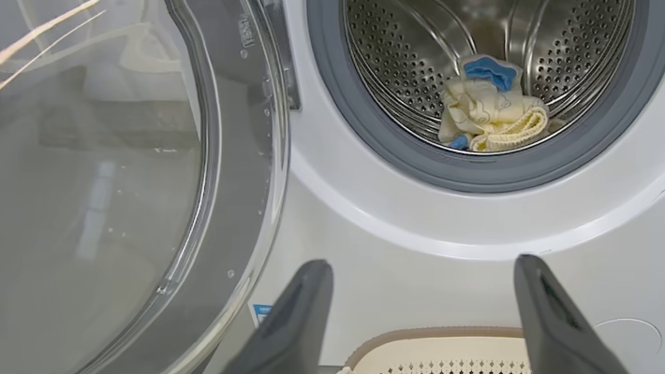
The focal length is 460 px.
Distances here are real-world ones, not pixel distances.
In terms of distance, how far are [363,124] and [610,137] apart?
242mm

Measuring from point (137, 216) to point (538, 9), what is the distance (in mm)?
615

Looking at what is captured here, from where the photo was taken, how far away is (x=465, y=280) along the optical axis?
1.668 feet

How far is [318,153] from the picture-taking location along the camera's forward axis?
485 millimetres

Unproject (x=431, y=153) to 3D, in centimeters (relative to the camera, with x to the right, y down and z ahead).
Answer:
(10.3, -3.5, 47.8)

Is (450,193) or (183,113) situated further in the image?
(450,193)

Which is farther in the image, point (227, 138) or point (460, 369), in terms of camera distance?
point (460, 369)

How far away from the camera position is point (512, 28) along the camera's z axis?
679 millimetres

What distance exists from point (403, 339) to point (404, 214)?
14.6 cm

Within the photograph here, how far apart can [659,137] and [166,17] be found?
42.2 centimetres

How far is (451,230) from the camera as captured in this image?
0.496 m

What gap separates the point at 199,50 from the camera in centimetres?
33.4

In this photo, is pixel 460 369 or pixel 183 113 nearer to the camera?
pixel 183 113

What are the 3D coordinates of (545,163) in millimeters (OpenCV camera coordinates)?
(212, -24, 432)

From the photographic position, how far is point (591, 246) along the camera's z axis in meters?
0.446

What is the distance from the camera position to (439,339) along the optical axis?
1.685ft

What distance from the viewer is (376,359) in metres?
0.523
